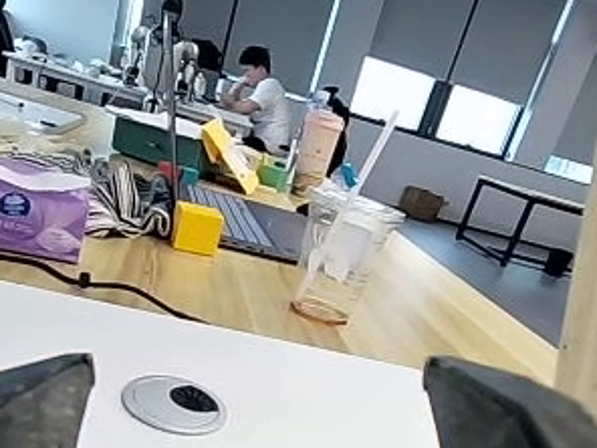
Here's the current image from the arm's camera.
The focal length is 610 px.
- Estimate the distance from the camera to the spot at pixel (21, 440). Report lengths in cm.
= 6.8
- Tell me how far into the scene the spot at pixel (37, 410) sits, measured from the camera. Report lengths in cm.
= 7.4
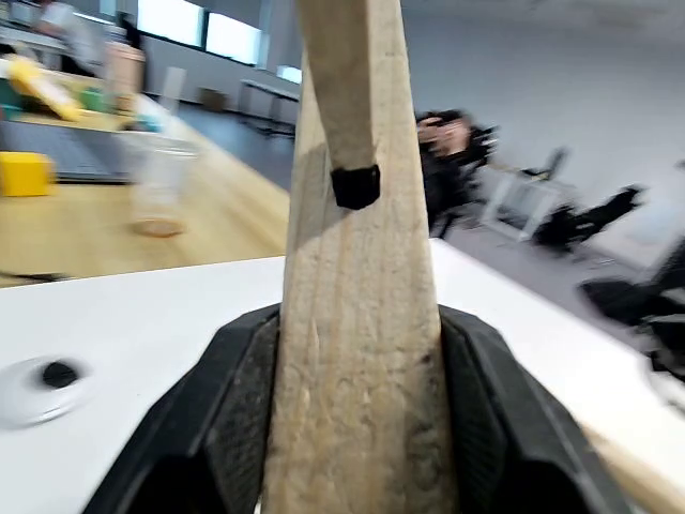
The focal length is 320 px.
- Estimate the distance from the camera to the spot at pixel (311, 205). Report lengths in cm.
= 9.2
- Tell me how far into the scene the spot at pixel (404, 164) sits, measured from the camera. Report lengths in cm.
= 9.4
